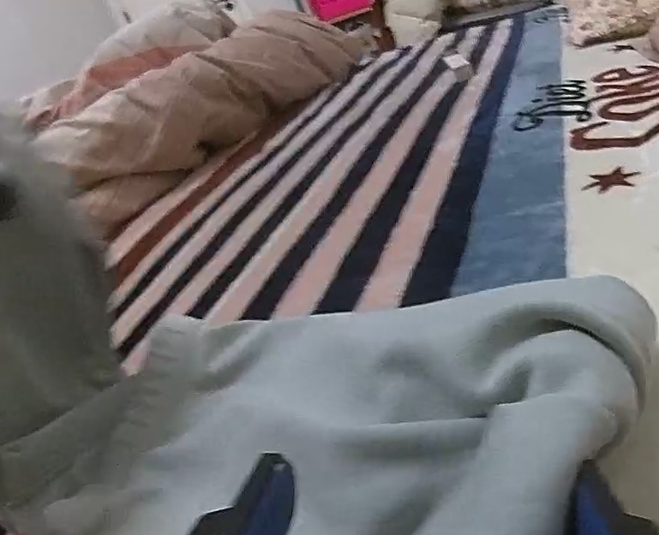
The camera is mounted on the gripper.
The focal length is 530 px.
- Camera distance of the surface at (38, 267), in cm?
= 23.1
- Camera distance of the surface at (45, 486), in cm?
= 21.3
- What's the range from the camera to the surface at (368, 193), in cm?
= 48.1
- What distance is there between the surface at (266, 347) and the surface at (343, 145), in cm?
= 46.0
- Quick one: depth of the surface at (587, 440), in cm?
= 10.9
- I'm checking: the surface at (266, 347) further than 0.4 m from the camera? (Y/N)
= N.
